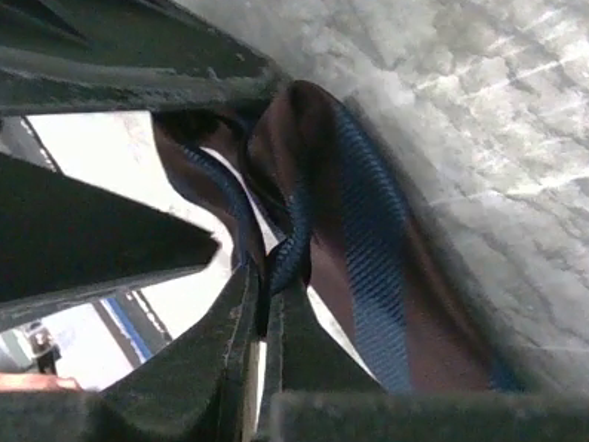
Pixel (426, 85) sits 12.2 cm from the camera.
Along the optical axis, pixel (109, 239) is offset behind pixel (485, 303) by 4.0 cm.
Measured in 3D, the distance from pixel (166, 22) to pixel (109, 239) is 6.9 cm.
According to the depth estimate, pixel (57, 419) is 3.3 cm from the camera.
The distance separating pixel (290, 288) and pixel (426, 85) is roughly 4.7 cm.
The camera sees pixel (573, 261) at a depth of 11.5 cm.
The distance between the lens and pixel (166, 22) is 13.5 cm.
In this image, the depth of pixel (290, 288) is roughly 12.7 cm.
